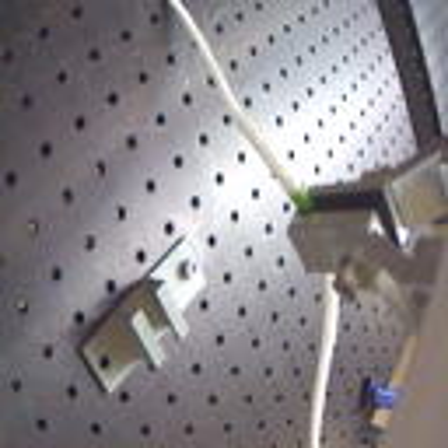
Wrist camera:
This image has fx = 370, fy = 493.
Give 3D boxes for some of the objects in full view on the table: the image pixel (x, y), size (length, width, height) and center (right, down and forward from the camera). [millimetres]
- silver metal bracket: [134, 334], [88, 32, 29], [-43, 43, 220] mm

